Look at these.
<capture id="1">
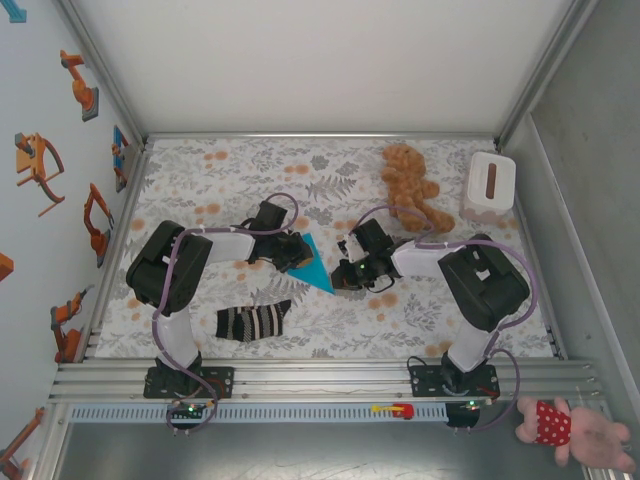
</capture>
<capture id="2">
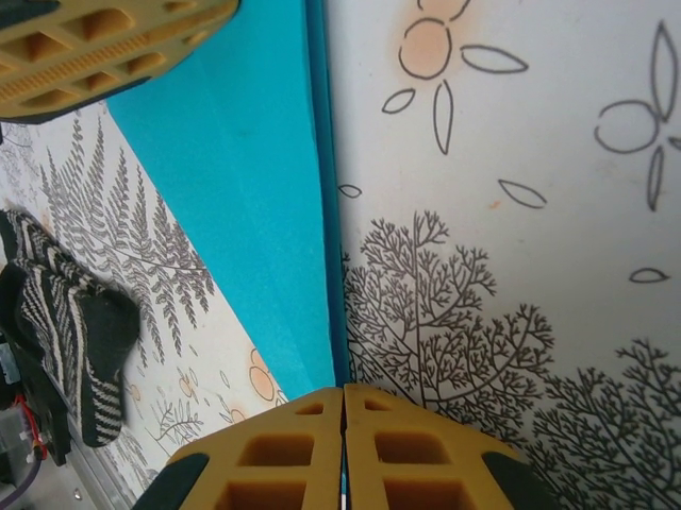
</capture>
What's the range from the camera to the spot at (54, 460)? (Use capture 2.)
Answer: The spot at (54, 460) sits about 0.336 meters away.
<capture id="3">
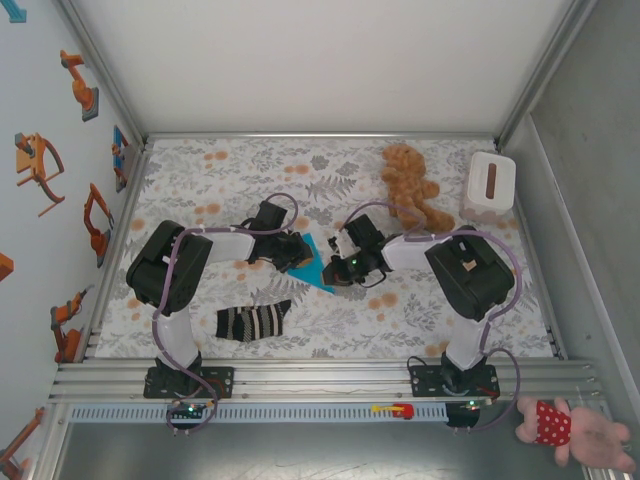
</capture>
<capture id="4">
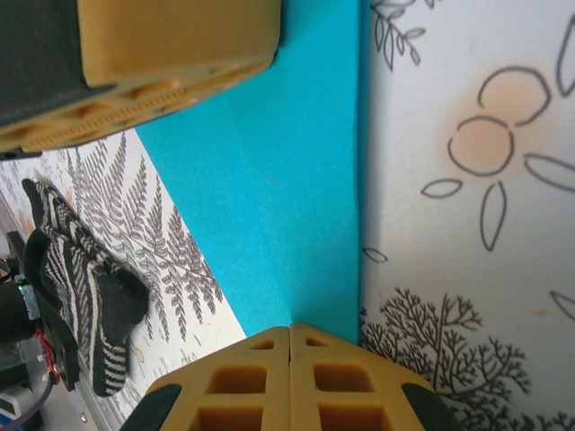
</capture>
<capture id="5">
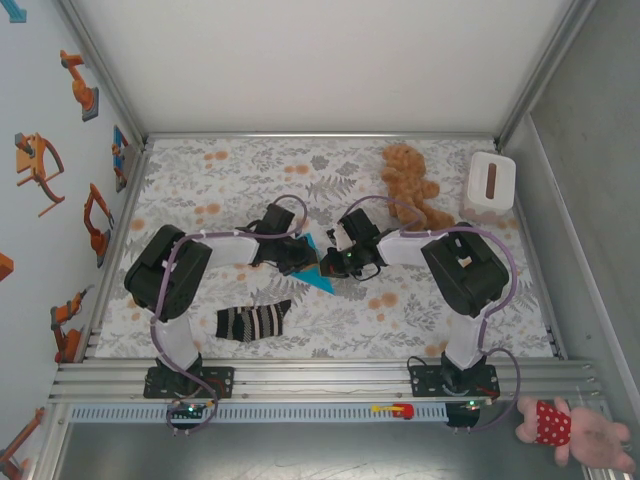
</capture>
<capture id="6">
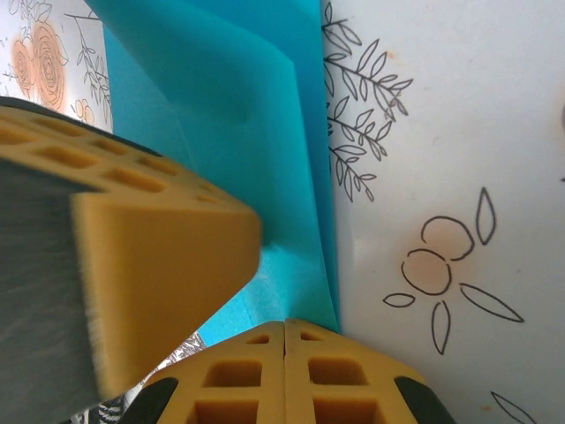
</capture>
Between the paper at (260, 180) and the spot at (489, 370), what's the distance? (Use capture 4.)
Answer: 0.061 meters
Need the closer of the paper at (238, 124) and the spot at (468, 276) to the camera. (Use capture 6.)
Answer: That would be the spot at (468, 276).
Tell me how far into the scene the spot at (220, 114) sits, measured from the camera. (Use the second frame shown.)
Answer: That's 0.098 meters.
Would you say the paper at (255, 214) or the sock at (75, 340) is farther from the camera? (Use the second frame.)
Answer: The sock, it's more distant.
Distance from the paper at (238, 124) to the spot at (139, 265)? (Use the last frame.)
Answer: Approximately 0.044 meters.
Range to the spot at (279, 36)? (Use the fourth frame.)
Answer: It's roughly 0.072 meters from the lens.
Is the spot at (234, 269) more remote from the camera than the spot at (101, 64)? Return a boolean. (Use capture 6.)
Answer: false
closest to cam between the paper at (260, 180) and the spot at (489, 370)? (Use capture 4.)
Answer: Pretty sure it's the spot at (489, 370).
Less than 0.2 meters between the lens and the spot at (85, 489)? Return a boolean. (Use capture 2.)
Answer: false
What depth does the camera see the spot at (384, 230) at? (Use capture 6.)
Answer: Somewhere near 0.070 meters.
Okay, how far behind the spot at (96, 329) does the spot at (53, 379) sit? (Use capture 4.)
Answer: About 0.156 meters further away.
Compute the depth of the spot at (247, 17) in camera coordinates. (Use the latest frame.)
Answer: 0.073 meters from the camera.
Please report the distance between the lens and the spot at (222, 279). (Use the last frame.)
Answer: Roughly 0.072 meters from the viewpoint.
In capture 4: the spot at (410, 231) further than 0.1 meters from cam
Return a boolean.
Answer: false
